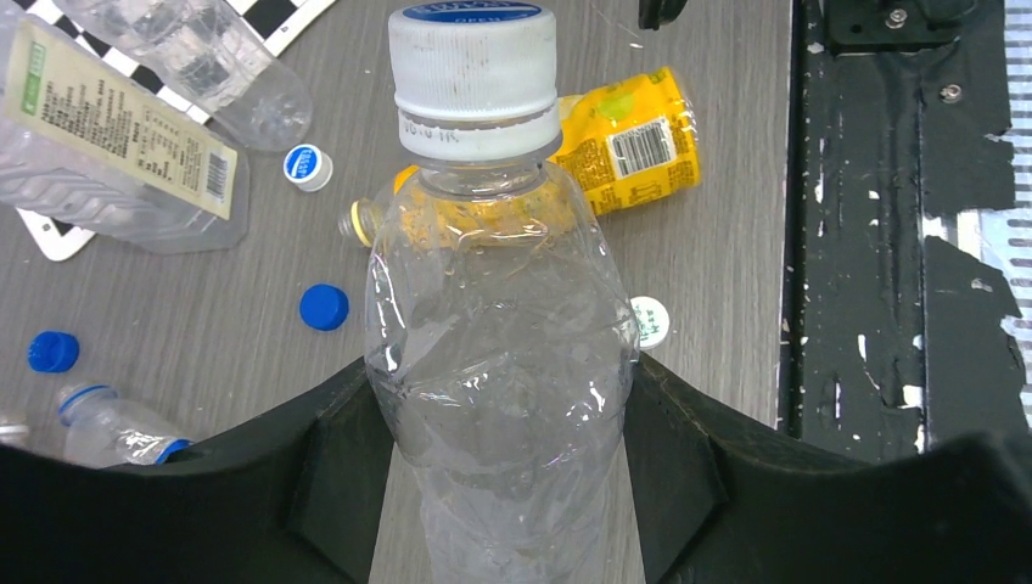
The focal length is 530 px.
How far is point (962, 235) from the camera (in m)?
0.286
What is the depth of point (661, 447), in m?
0.102
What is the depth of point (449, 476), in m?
0.118
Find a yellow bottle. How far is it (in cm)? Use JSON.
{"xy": [628, 151], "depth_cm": 27.1}
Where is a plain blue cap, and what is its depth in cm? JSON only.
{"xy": [324, 307], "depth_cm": 34.1}
